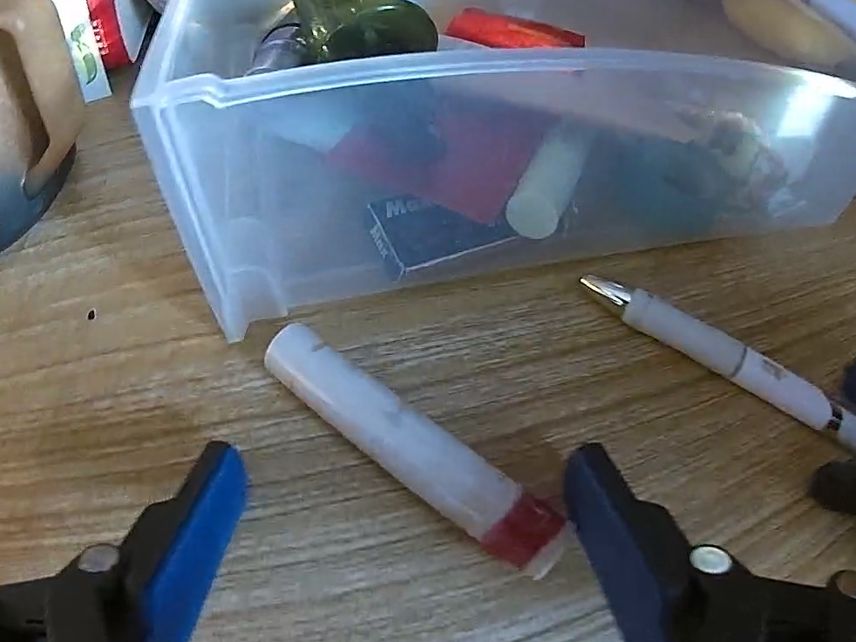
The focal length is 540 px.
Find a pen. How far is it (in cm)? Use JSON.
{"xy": [642, 310], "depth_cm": 14.5}
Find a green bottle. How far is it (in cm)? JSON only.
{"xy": [356, 3], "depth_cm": 14.4}
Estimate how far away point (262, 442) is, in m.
0.127
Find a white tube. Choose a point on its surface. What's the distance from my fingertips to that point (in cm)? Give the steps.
Where the fingertips would meet: pixel (405, 455), depth ≈ 13.1 cm
White tube: pixel (424, 456), depth ≈ 11.6 cm
Ahead = object depth - fingertip depth = 11.6 - 13.1 = -1.5 cm
Right of the fingertips ≈ 0.4 cm
Down from the fingertips ≈ -0.3 cm
Total distance = sqrt(ahead^2 + right^2 + down^2) = sqrt((-1.5)^2 + 0.4^2 + (-0.3)^2) = 1.6 cm
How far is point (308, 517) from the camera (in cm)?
11.7
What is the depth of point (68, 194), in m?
0.179
